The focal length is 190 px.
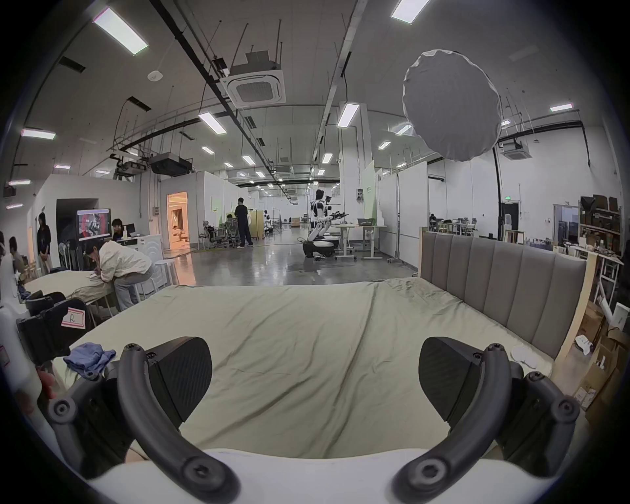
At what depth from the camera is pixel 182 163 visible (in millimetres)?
5412

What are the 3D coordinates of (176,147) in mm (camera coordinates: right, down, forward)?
(-6103, -4638, 5861)

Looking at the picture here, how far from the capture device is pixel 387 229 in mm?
3980

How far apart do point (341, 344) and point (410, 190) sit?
310.1 centimetres

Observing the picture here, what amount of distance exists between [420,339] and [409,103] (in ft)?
5.256

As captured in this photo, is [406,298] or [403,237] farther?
[403,237]

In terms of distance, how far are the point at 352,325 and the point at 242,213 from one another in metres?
6.233

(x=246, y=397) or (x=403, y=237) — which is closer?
(x=246, y=397)

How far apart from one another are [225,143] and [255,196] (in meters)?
3.244

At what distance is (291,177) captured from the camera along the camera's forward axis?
832.3cm

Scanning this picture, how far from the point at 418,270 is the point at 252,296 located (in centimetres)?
120.1

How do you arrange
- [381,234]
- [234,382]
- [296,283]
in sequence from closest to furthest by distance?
[234,382]
[296,283]
[381,234]

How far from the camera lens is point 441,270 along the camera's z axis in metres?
0.998

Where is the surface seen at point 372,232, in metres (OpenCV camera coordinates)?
(1.265, -0.439, 3.948)

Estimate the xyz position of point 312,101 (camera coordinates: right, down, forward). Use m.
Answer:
(-0.091, -5.424, 5.295)

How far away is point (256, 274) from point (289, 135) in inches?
284.57

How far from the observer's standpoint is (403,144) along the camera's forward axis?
26.516 ft

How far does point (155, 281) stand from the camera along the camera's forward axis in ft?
6.967

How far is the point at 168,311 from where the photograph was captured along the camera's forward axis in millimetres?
790

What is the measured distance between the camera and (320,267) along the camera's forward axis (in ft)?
11.798

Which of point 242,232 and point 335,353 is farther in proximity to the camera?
point 242,232

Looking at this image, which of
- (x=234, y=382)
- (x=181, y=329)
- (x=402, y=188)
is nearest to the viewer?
(x=234, y=382)

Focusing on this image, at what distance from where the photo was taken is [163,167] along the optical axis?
486.2 cm
